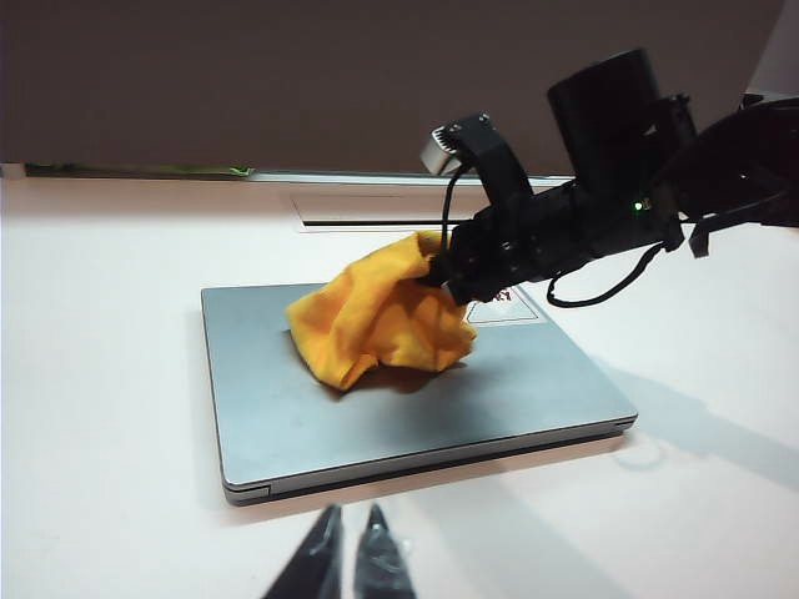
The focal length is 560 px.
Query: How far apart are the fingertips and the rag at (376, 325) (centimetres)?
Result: 34.0 centimetres
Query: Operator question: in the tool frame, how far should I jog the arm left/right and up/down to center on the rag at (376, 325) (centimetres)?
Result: left: 2.0 centimetres, then down: 14.7 centimetres
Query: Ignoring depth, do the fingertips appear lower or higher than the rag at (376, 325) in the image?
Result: lower
